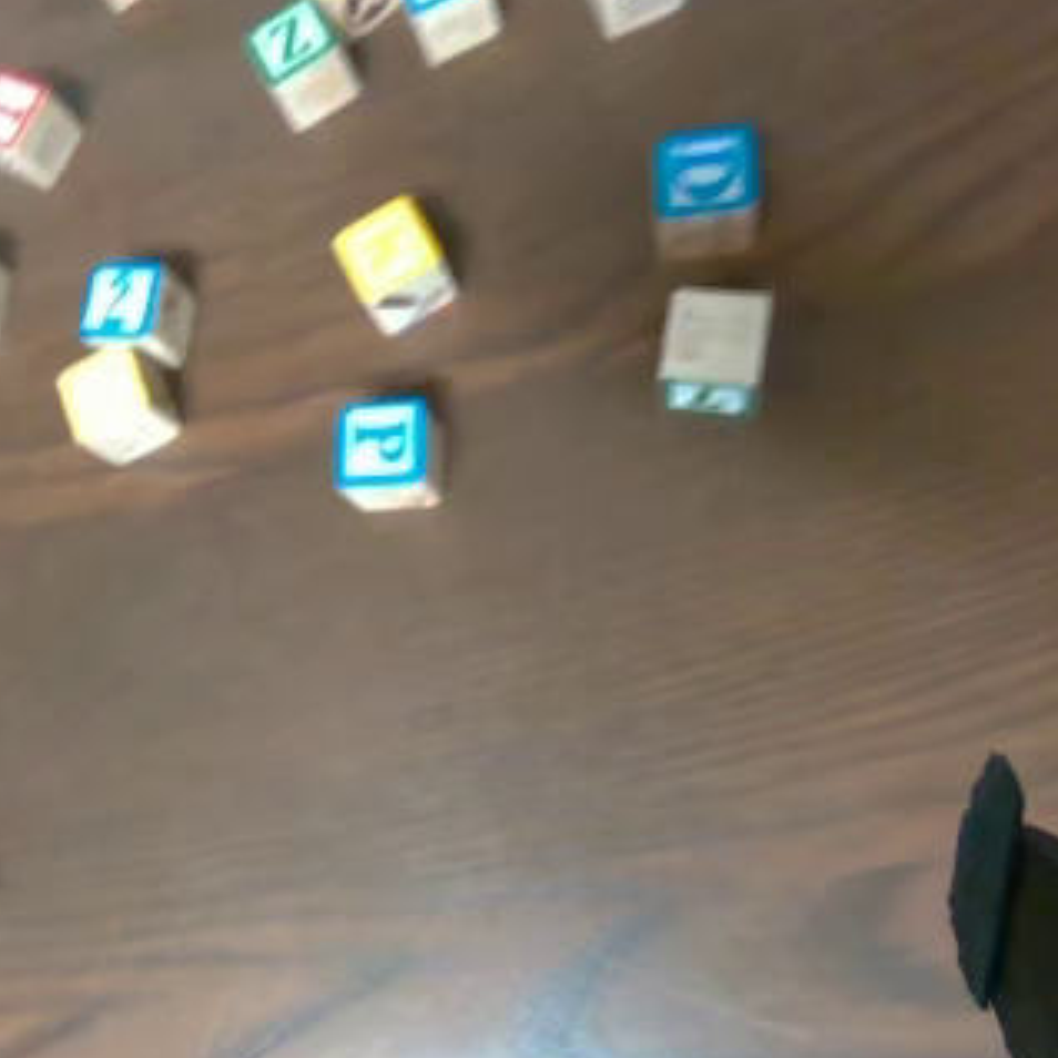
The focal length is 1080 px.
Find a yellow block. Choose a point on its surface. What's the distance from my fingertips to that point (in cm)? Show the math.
Where the fingertips would meet: at (387, 948), depth ≈ 9.5 cm
Yellow block: at (387, 251), depth ≈ 37.6 cm
Forward = object depth − fingertip depth = 37.6 − 9.5 = 28.1 cm
Right of the fingertips ≈ 0.0 cm
Down from the fingertips ≈ -14.0 cm
Distance = √(forward² + right² + down²) = √(28.1² + 0.0² + (-14.0)²) = 31.4 cm
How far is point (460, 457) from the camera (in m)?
0.386
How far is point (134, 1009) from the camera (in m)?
0.373
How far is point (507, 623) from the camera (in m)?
0.368
